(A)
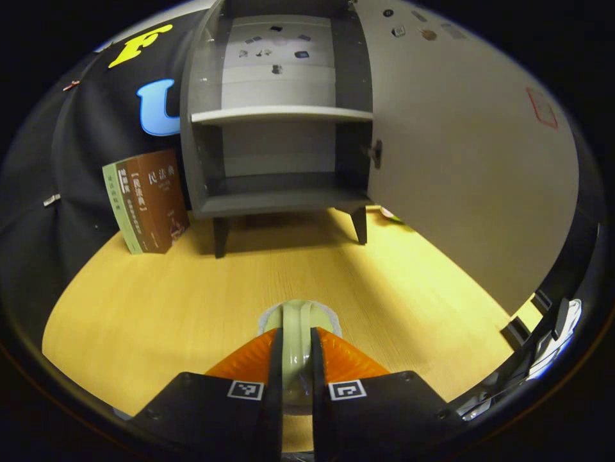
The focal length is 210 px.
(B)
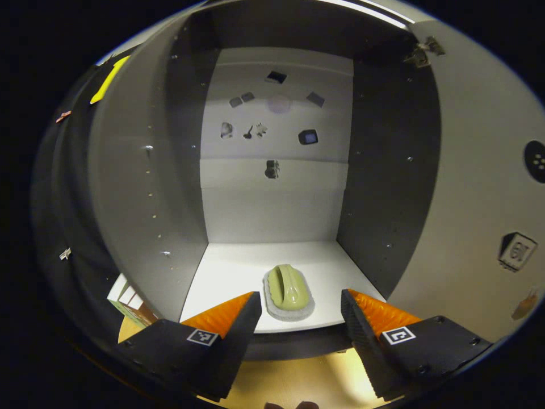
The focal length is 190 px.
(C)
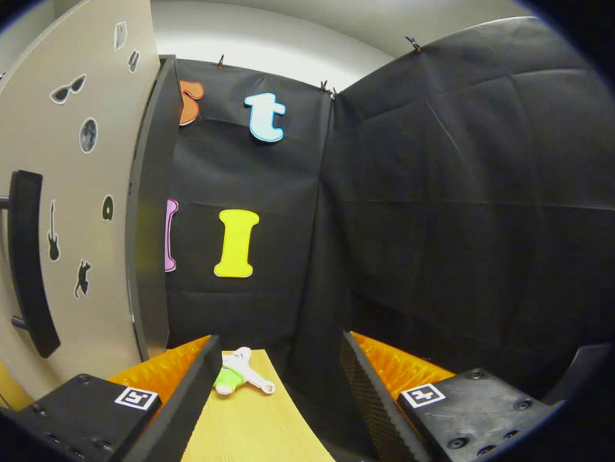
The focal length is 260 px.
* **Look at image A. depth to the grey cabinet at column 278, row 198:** 39.7 centimetres.
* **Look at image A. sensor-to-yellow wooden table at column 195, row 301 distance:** 30.0 centimetres.
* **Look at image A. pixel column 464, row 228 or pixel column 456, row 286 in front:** Pixel column 464, row 228.
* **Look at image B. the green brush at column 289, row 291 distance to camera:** 26.2 centimetres.
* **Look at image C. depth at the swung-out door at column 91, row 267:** 22.3 centimetres.
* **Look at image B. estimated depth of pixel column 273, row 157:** 42.1 centimetres.
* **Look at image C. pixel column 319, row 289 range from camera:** 111.1 centimetres.
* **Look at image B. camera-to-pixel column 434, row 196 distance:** 15.4 centimetres.
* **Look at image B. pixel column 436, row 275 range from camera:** 13.2 centimetres.
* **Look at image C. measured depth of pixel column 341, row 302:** 95.6 centimetres.
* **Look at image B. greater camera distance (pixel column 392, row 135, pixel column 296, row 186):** Pixel column 296, row 186.
